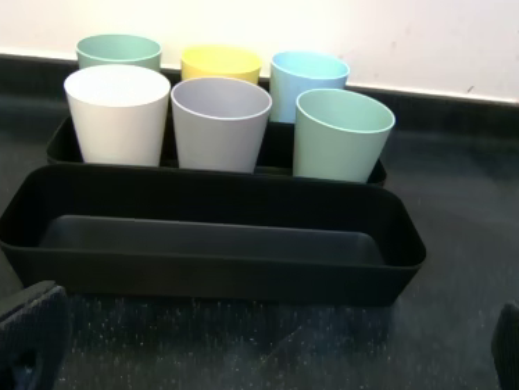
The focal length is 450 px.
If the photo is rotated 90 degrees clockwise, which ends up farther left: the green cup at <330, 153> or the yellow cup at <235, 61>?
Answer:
the green cup
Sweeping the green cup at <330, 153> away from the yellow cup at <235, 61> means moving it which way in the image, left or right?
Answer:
right
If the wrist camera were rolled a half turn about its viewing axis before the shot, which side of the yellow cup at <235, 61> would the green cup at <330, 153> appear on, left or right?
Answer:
left
